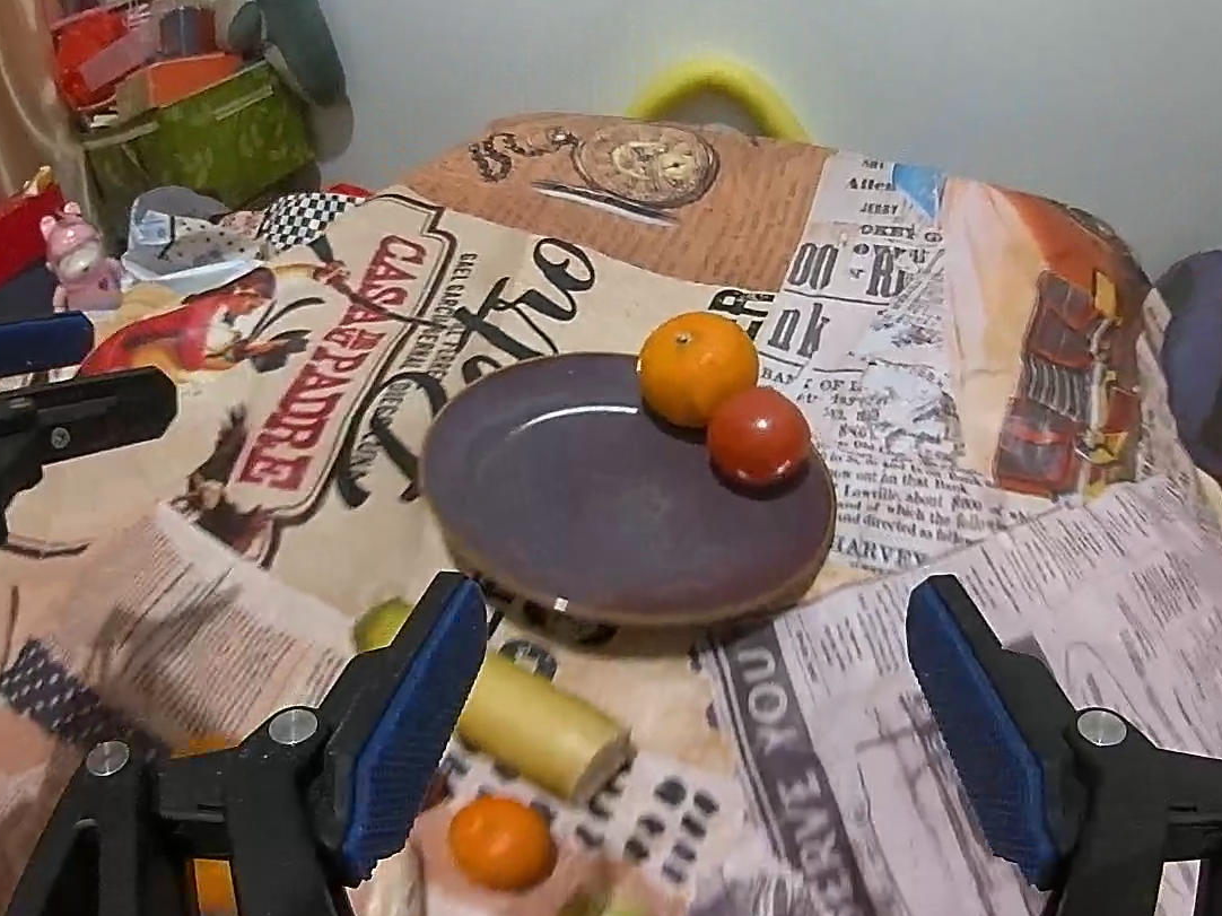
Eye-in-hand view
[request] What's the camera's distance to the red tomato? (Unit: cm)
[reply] 32.6 cm
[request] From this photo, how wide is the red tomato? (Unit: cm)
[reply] 5.0 cm
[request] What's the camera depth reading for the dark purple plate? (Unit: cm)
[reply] 32.3 cm
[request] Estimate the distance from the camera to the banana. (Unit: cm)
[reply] 21.6 cm
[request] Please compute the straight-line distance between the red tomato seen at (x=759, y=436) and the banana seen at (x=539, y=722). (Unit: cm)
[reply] 16.6 cm
